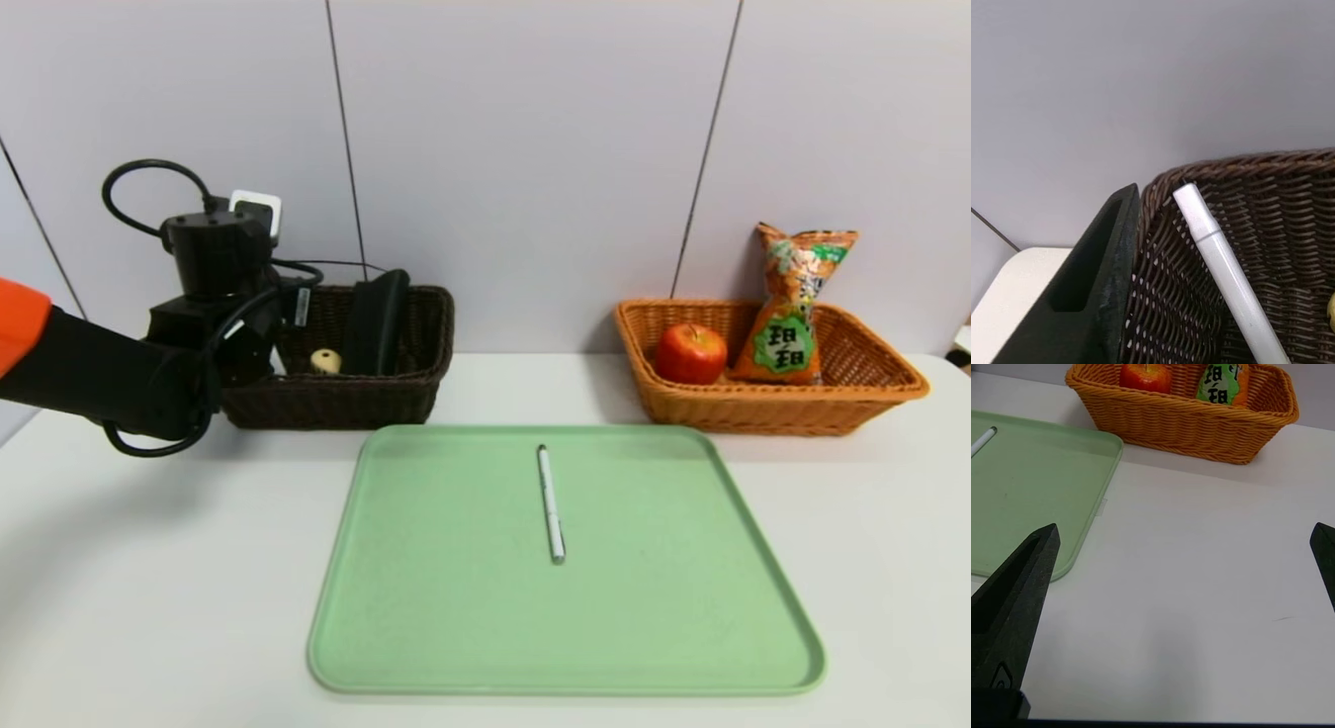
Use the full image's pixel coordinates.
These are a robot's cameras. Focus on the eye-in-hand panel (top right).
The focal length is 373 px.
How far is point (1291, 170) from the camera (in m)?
0.207
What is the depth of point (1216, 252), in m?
0.205
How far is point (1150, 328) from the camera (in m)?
0.203
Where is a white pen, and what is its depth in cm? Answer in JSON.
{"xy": [1235, 288], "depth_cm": 20.2}
